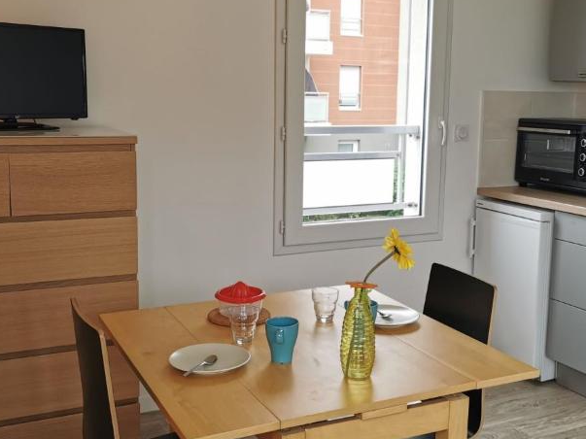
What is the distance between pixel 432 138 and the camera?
4.17 m

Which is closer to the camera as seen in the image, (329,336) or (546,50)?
(329,336)

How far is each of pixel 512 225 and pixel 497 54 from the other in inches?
38.4

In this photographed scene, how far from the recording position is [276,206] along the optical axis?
12.5 feet

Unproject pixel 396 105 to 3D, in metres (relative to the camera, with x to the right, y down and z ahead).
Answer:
(0.54, -0.60, 4.07)

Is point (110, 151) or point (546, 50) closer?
point (110, 151)

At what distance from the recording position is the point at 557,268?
3.91 metres

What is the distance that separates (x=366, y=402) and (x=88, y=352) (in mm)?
710

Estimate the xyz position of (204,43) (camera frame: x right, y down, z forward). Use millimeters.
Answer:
(-396, -795, 3539)

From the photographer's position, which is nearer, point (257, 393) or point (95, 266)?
point (257, 393)

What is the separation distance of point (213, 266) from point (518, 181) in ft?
6.14

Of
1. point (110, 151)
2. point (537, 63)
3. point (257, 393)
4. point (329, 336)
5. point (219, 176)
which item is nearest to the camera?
point (257, 393)

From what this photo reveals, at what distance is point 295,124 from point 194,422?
220cm

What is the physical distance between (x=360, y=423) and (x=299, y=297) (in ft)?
2.88

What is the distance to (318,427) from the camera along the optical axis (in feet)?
6.25

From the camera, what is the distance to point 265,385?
2.00 meters

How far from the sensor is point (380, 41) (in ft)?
13.0

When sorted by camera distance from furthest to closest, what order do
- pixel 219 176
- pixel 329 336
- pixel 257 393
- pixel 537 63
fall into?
pixel 537 63, pixel 219 176, pixel 329 336, pixel 257 393

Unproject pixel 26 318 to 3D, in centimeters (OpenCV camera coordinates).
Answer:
(-95, 35, 288)

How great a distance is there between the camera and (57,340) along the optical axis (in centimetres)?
294

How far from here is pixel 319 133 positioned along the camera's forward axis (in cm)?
387

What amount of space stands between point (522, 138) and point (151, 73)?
7.03ft

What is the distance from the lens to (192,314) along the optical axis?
259cm
